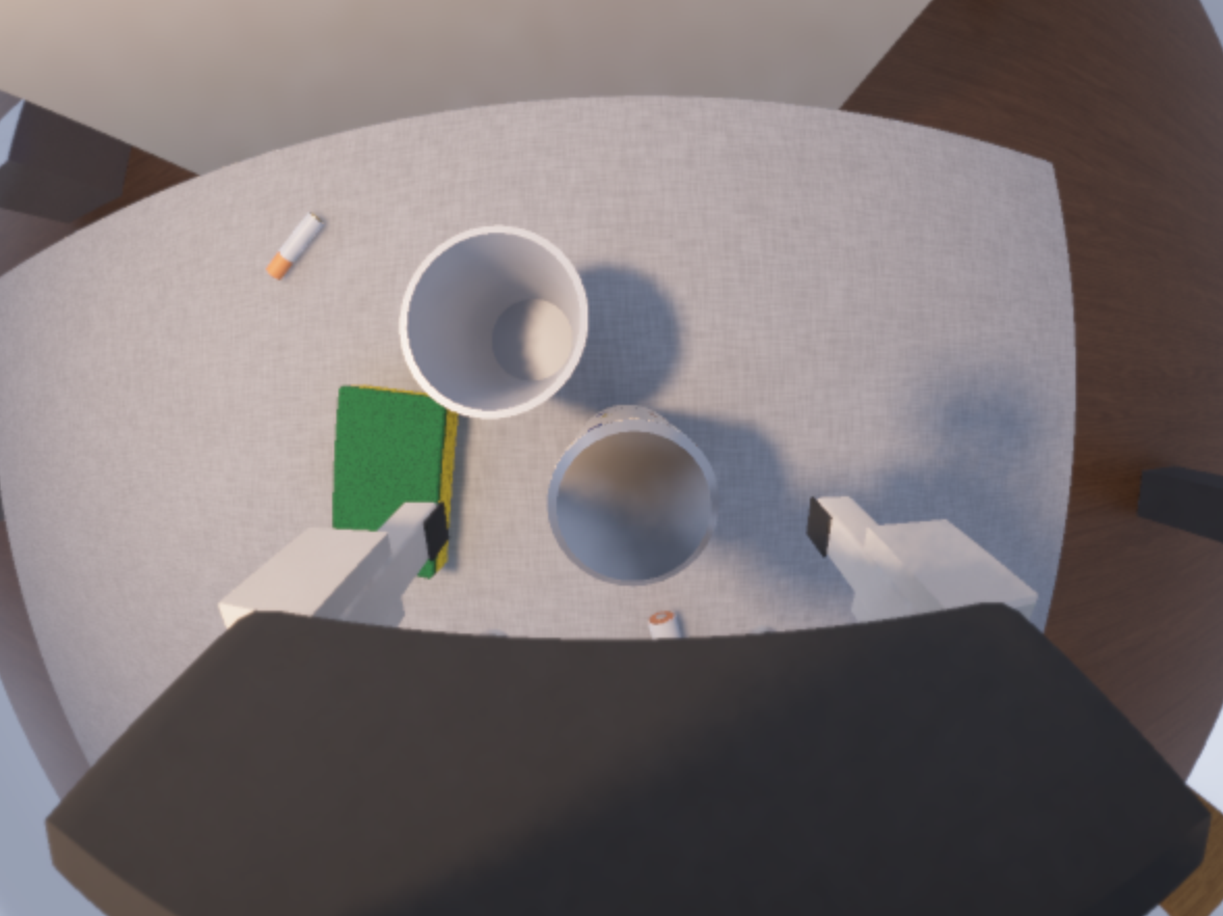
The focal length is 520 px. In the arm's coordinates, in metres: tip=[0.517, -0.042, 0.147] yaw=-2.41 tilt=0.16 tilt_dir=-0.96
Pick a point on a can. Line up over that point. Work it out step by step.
Can: pixel (632, 499)
Where the gripper would land: (624, 480)
Gap right in the picture ≈ 0.003 m
Gap up in the picture ≈ -0.008 m
Picture right, in the arm's axes = (cos(yaw), sin(yaw)) = (cos(-2.41), sin(-2.41)) = (-0.744, -0.668)
Picture up, in the arm's axes = (-sin(yaw), cos(yaw)) = (0.668, -0.744)
Move = gap right × picture right + gap up × picture up = 0.003 × (-0.744, -0.668) + (-0.008) × (0.668, -0.744) = (-0.008, 0.004) m
Goal = tip + move = (0.517, -0.042) + (-0.008, 0.004) = (0.509, -0.038) m
Distance to move = √((-0.008)² + 0.004²) = 0.009 m
Lined up before moving (within 0.02 m)? 0.009 < 0.02, so yes
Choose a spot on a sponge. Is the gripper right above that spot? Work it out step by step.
Sponge: pixel (391, 458)
Where the gripper would land: (624, 480)
Gap right in the picture ≈ -0.134 m
Gap up in the picture ≈ -0.004 m
Picture right, in the arm's axes = (cos(yaw), sin(yaw)) = (cos(-2.41), sin(-2.41)) = (-0.744, -0.668)
Picture up, in the arm's axes = (-sin(yaw), cos(yaw)) = (0.668, -0.744)
Move = gap right × picture right + gap up × picture up = -0.134 × (-0.744, -0.668) + (-0.004) × (0.668, -0.744) = (0.097, 0.092) m
Goal = tip + move = (0.517, -0.042) + (0.097, 0.092) = (0.614, 0.050) m
Distance to move = √(0.097² + 0.092²) = 0.134 m
Lined up (within 0.02 m)? 0.134 ≥ 0.02, so no
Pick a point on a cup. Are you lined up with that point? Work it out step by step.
Cup: pixel (493, 322)
Where the gripper would land: (624, 480)
Gap right in the picture ≈ -0.075 m
Gap up in the picture ≈ 0.072 m
Picture right, in the arm's axes = (cos(yaw), sin(yaw)) = (cos(-2.41), sin(-2.41)) = (-0.744, -0.668)
Picture up, in the arm's axes = (-sin(yaw), cos(yaw)) = (0.668, -0.744)
Move = gap right × picture right + gap up × picture up = -0.075 × (-0.744, -0.668) + 0.072 × (0.668, -0.744) = (0.104, -0.003) m
Goal = tip + move = (0.517, -0.042) + (0.104, -0.003) = (0.621, -0.045) m
Distance to move = √(0.104² + (-0.003)²) = 0.104 m
Lined up (within 0.02 m)? 0.104 ≥ 0.02, so no
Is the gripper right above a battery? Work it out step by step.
Battery: pixel (293, 246)
Where the gripper would land: (624, 480)
Gap right in the picture ≈ -0.216 m
Gap up in the picture ≈ 0.136 m
Picture right, in the arm's axes = (cos(yaw), sin(yaw)) = (cos(-2.41), sin(-2.41)) = (-0.744, -0.668)
Picture up, in the arm's axes = (-sin(yaw), cos(yaw)) = (0.668, -0.744)
Move = gap right × picture right + gap up × picture up = -0.216 × (-0.744, -0.668) + 0.136 × (0.668, -0.744) = (0.252, 0.043) m
Goal = tip + move = (0.517, -0.042) + (0.252, 0.043) = (0.769, 0.001) m
Distance to move = √(0.252² + 0.043²) = 0.256 m
Lined up (within 0.02 m)? 0.256 ≥ 0.02, so no
